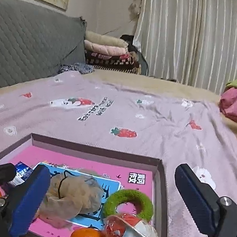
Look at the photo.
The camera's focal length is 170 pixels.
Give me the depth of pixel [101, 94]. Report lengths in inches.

I'd estimate 32 in.

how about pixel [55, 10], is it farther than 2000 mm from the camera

No

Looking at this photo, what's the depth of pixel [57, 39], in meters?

It's 1.29 m away.

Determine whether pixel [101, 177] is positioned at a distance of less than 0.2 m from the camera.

No

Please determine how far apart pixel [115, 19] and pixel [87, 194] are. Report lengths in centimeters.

It's about 289 cm.

